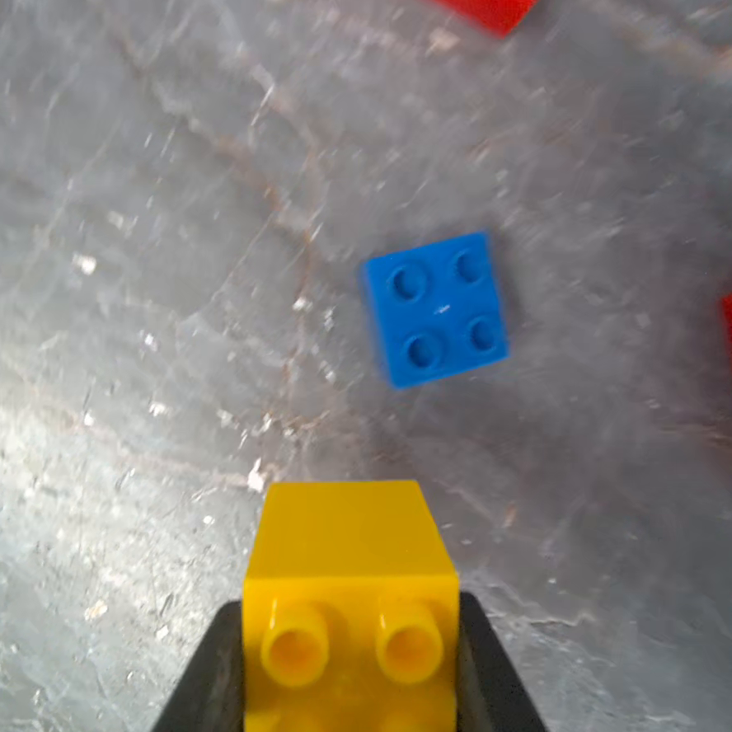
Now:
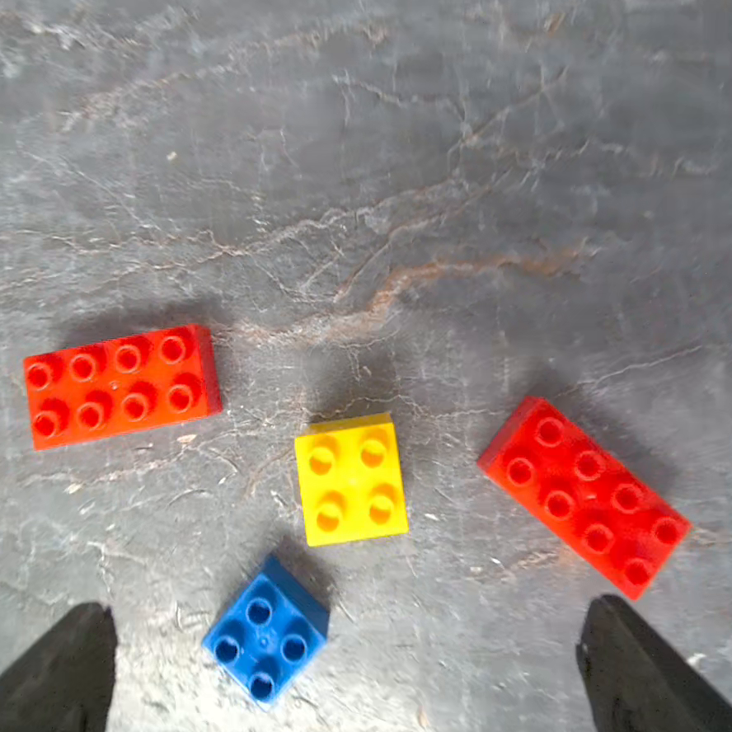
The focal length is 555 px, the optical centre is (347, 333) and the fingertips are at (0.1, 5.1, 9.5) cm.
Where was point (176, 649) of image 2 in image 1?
[290, 269]
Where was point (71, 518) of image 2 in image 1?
[252, 24]
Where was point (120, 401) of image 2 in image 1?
out of view
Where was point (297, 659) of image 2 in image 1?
[481, 351]
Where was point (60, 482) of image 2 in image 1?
out of view
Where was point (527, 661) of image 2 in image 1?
[642, 526]
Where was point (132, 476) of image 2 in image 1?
[355, 32]
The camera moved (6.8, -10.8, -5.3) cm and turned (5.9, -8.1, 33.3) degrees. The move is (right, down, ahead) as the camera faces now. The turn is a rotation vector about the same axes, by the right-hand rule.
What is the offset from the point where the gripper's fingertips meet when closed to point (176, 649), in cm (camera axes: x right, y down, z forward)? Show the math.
Same point in image 1: (290, 269)
Lens distortion: small, but non-square pixels can throw off triangulation
Depth by eye: about 21.0 cm
Right of the camera: about -6.5 cm
Down from the camera: about 11.2 cm
From the fingertips = (right, down, depth) - fingertips = (-6.5, 11.2, 21.0) - (0.1, 5.1, 9.5) = (-6.6, 6.1, 11.5) cm
Is that point where the fingertips would close? no
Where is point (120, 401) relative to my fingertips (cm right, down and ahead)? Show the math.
Same point in image 1: out of view, so can't triangulate
Depth by eye: about 19.6 cm
Right of the camera: about -8.0 cm
Down from the camera: about 2.2 cm
From the fingertips = (right, down, depth) - fingertips = (-8.0, 2.2, 19.6) - (0.1, 5.1, 9.5) = (-8.1, -2.9, 10.1) cm
Is that point where the fingertips would close? no
